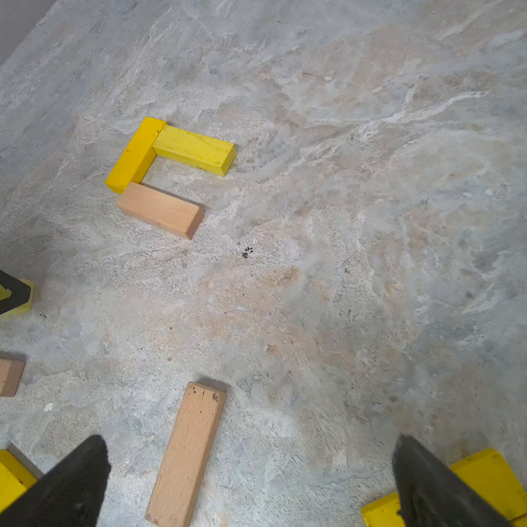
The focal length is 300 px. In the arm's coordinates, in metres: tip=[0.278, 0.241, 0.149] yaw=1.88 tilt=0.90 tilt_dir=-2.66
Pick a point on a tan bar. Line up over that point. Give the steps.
Tan bar: pixel (187, 455)
Spot straight below the gripper: (284, 433)
Error right in the picture ≈ -0.070 m
Error up in the picture ≈ -0.014 m
Picture right, in the arm's axes = (cos(yaw), sin(yaw)) = (cos(1.88), sin(1.88)) = (-0.304, 0.953)
Picture up, in the arm's axes = (-sin(yaw), cos(yaw)) = (-0.953, -0.304)
Move = error right · picture right + error up · picture up = -0.070 · (-0.304, 0.953) + (-0.014) · (-0.953, -0.304) = (0.035, -0.062) m
Goal = tip + move = (0.278, 0.241) + (0.035, -0.062) = (0.313, 0.179) m
Length of the move = √(0.035² + (-0.062)²) = 0.071 m
Lined up before moving (within 0.02 m)? 0.071 ≥ 0.02, so no
